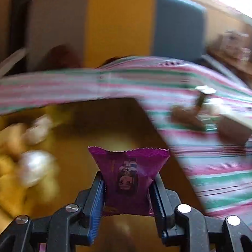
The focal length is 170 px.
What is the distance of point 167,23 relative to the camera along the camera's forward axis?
2.760ft

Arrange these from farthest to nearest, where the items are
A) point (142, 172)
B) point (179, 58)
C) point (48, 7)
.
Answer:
point (179, 58), point (48, 7), point (142, 172)

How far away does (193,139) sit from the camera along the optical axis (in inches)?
12.59

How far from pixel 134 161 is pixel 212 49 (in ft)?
4.730

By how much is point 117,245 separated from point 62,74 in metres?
0.462

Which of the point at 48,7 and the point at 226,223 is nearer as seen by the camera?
the point at 226,223

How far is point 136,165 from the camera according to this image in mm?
96

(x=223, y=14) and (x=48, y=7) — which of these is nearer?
(x=48, y=7)

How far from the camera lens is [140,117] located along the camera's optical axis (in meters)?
0.302

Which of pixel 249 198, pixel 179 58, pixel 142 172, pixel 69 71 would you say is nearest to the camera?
pixel 142 172

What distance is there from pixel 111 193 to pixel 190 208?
1.97 inches

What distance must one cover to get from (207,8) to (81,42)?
1060mm

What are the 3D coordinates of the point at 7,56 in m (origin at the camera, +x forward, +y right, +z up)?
(0.845, -0.786, 0.468)

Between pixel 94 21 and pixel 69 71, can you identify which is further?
pixel 94 21

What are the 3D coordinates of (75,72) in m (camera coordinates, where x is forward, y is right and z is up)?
(0.479, -0.154, 0.163)

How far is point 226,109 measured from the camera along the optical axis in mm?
343

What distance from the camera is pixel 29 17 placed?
28.29 inches

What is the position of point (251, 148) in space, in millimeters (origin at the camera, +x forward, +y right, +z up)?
(322, 304, -52)

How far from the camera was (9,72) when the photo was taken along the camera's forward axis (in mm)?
697

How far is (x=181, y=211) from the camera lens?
7.1 centimetres

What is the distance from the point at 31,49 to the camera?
0.815 m

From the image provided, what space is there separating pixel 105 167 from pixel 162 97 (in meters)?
0.365

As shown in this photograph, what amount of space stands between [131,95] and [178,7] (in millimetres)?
812
